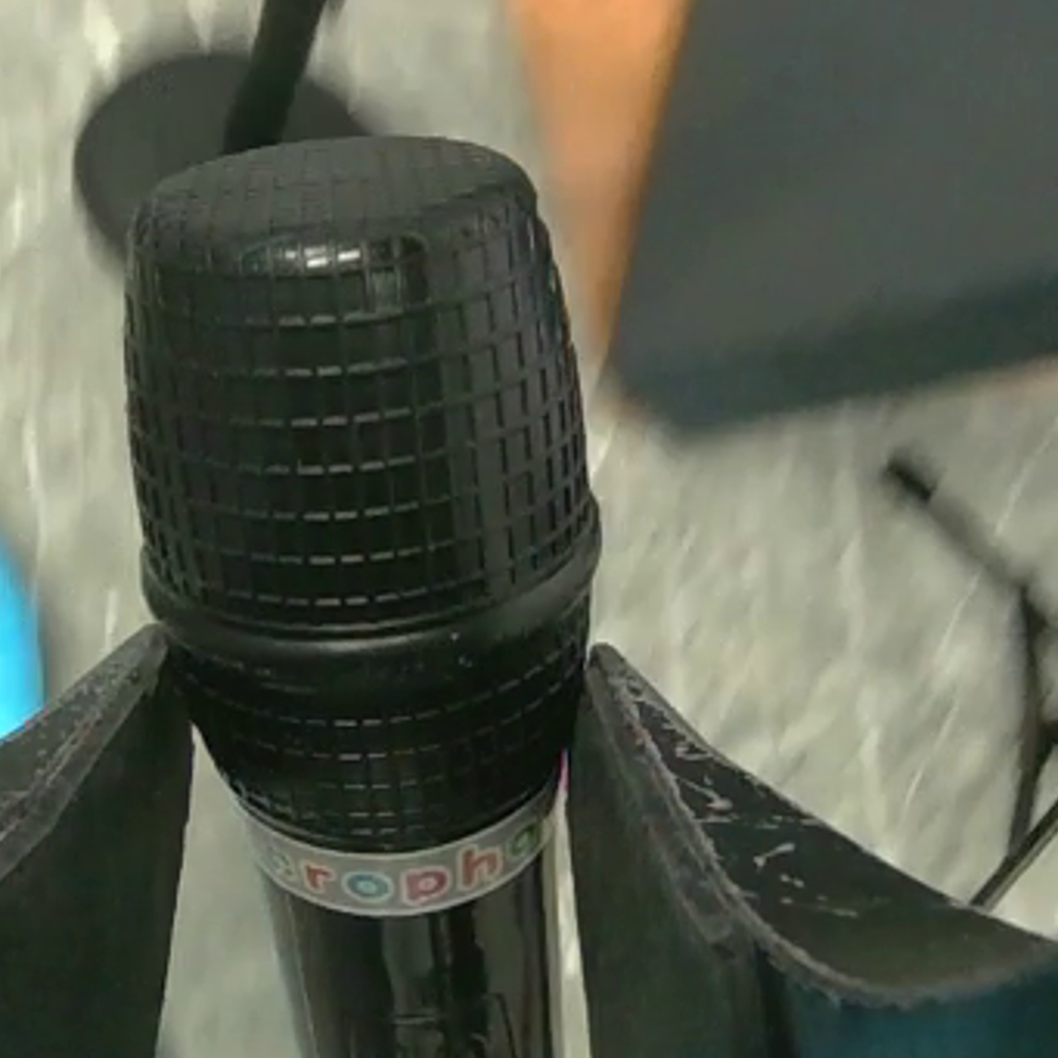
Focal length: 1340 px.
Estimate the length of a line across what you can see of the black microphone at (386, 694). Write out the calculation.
True size ≈ 3.8 cm
Edges: (190, 712), (579, 677)
Apparent size = √((579 - 190)² + (712 - 677)²) = 391 px
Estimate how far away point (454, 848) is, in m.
0.132
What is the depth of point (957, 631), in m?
0.505
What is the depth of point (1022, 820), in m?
0.485
